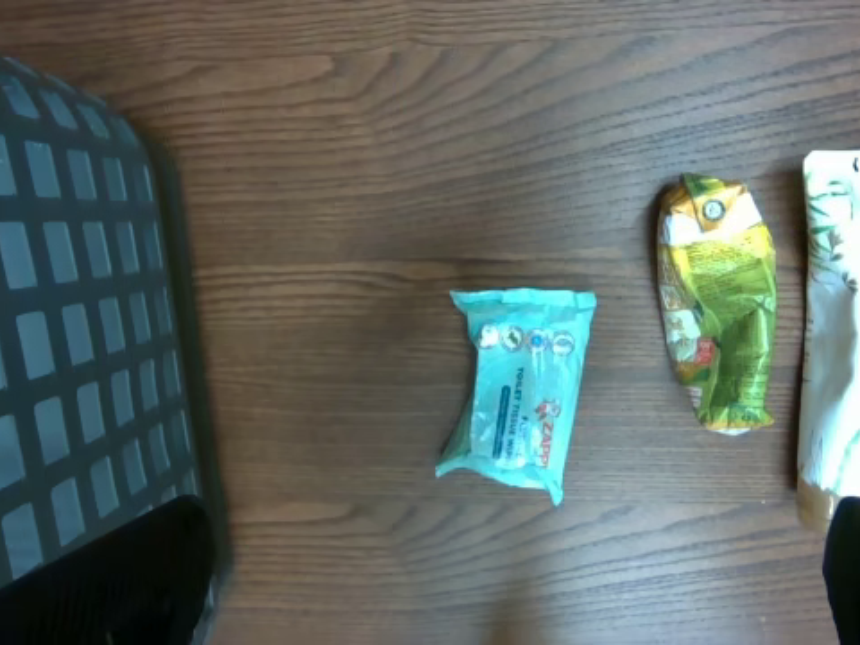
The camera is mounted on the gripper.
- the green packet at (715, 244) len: 12.9 cm.
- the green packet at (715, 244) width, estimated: 6.3 cm.
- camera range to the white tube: 31.0 cm.
